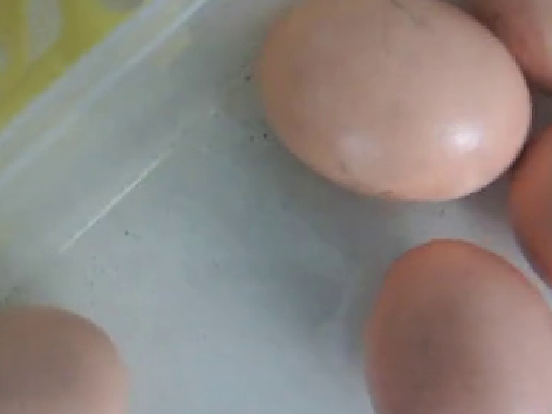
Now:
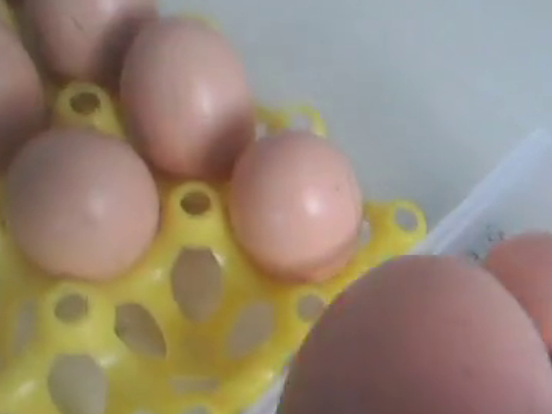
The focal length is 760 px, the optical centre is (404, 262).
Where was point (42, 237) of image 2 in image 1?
out of view
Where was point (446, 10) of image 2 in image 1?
out of view
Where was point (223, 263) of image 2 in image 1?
out of view
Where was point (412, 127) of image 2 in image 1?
out of view
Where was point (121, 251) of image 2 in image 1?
out of view
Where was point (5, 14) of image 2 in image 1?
out of view
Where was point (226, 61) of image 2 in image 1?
out of view
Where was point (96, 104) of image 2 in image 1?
out of view
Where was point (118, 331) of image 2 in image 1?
out of view
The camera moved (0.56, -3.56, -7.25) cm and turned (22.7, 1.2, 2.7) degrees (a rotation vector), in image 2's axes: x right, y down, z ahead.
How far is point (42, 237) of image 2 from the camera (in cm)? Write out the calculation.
Match in image 1: out of view, so can't triangulate
Estimated depth ≈ 21.7 cm
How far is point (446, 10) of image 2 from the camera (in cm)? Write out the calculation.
Match in image 1: out of view, so can't triangulate
Estimated depth ≈ 35.4 cm
